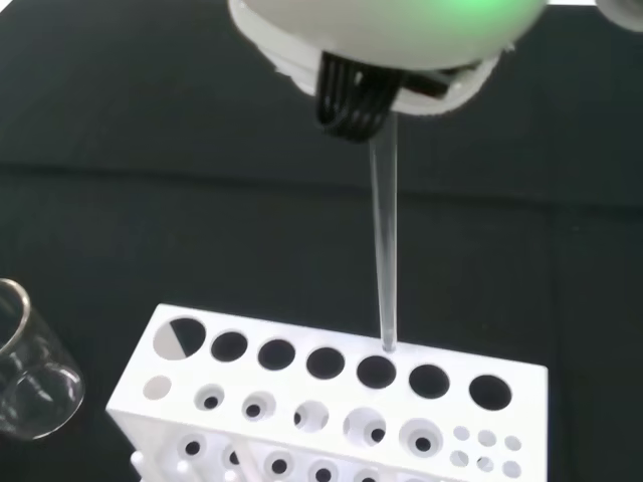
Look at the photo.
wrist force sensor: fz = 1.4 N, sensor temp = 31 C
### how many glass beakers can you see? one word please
one

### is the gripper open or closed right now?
closed on something

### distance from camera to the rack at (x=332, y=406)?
12.8 in

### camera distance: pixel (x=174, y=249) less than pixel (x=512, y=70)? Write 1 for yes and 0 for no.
1

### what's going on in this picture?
a white gripper is holding a clear rod or tube near a white rack with lots of round holes, with a clear glass container off to the left on a black surface.

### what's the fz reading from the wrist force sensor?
1.4 N

